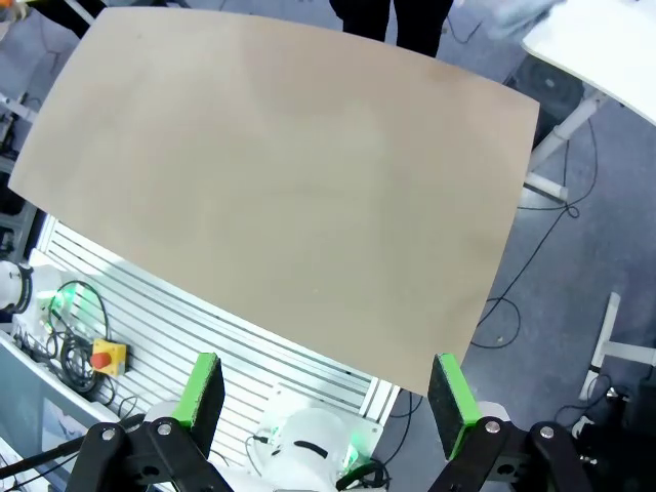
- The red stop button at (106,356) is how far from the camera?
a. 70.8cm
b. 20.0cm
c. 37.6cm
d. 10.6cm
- a.
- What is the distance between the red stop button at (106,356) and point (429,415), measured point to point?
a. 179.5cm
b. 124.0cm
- b.
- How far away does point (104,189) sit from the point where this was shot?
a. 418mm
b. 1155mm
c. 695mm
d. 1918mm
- c.
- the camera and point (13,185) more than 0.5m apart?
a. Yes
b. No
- a.
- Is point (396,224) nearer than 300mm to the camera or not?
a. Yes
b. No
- b.
